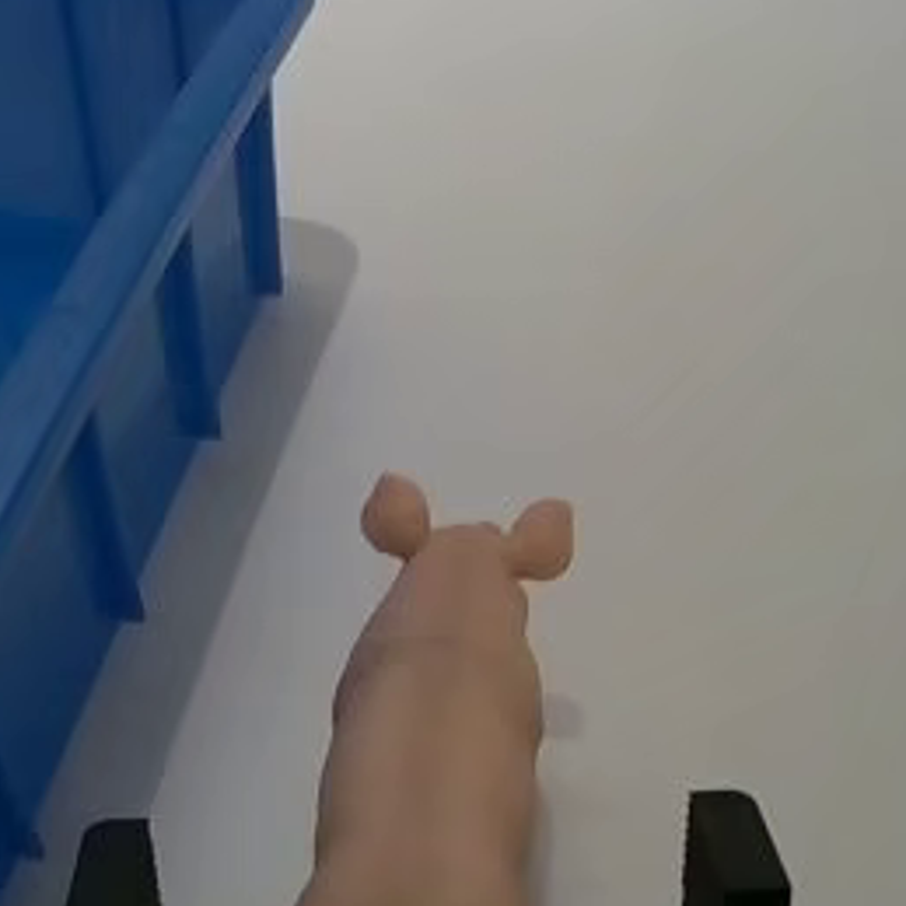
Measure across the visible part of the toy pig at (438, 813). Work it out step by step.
Physical span: about 2.7 cm
Endpoints: (321, 797), (539, 827)
Span in pixels = sqrt((539 - 321)^2 + (827 - 797)^2) = 220 px
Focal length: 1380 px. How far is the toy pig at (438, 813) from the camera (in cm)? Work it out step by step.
Distance from the camera = focal length * physical span / span in pixels = 1380 * 2.7 / 220 = 16.9 cm
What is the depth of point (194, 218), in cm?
22.1
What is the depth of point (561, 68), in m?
0.38
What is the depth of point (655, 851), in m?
0.21
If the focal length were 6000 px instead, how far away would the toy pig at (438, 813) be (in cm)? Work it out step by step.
Distance from the camera = focal length * physical span / span in pixels = 6000 * 2.7 / 220 = 73.6 cm
